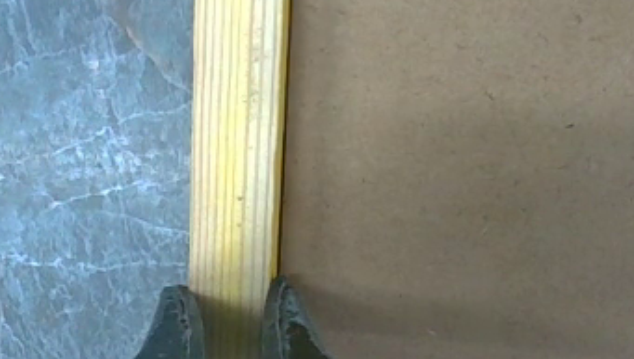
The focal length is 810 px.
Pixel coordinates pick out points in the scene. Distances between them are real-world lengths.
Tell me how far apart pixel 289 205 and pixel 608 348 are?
0.212 ft

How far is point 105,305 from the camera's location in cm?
16.6

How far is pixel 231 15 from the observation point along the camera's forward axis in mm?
133

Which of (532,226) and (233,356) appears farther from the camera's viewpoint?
(532,226)

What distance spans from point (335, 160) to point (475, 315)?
0.039m

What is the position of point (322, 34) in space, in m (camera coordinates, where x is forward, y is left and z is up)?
(0.141, -0.001, 0.025)

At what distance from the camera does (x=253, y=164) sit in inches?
5.47

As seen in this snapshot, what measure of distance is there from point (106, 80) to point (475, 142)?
2.78 inches

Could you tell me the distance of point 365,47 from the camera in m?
0.141

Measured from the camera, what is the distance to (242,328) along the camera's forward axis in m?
0.116

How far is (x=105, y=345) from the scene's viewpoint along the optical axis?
0.551ft

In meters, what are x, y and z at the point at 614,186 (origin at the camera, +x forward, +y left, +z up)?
(0.144, -0.051, -0.002)

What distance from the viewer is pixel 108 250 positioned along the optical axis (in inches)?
6.41

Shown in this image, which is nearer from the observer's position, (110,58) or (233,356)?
(233,356)

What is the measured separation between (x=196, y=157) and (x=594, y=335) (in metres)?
0.080

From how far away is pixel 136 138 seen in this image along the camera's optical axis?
0.157 meters

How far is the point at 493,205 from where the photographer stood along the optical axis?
5.76 inches

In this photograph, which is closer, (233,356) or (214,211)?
(233,356)

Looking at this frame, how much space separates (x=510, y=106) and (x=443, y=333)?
4.4 cm

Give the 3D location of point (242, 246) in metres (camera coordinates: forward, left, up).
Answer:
(0.142, 0.014, -0.012)
